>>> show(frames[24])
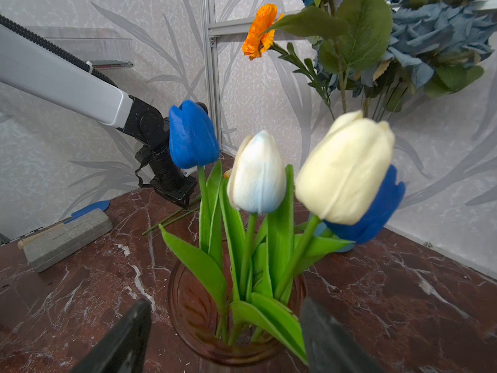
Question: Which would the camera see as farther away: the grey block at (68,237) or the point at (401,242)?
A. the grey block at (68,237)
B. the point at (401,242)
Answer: B

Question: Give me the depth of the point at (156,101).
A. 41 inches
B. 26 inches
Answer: B

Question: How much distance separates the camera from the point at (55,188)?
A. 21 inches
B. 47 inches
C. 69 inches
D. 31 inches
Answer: A

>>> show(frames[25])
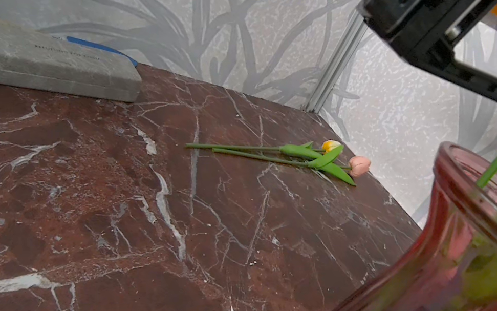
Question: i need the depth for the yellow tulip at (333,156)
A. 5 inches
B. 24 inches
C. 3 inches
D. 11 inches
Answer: B

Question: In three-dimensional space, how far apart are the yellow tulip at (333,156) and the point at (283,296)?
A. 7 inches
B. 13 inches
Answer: B

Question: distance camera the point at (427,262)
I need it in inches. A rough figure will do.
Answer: 6 inches

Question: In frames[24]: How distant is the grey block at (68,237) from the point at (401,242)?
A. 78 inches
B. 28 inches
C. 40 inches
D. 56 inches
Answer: B

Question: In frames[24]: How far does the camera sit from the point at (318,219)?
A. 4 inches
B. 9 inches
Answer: A

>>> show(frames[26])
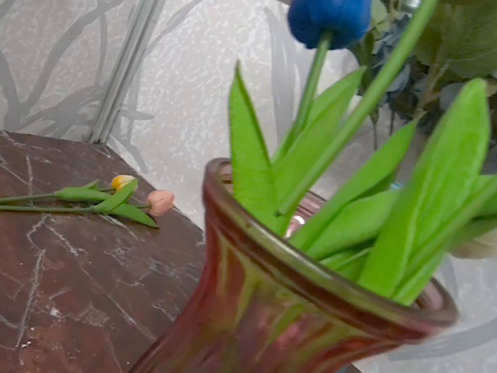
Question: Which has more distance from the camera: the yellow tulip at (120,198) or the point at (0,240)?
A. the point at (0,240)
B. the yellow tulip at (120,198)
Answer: B

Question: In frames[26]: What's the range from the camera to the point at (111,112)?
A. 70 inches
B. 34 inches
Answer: B

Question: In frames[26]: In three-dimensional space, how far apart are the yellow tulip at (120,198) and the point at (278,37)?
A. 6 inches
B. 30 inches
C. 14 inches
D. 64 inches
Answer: C

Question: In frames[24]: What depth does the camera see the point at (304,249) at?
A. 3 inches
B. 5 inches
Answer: B

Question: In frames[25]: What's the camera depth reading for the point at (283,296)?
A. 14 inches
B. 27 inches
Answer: A

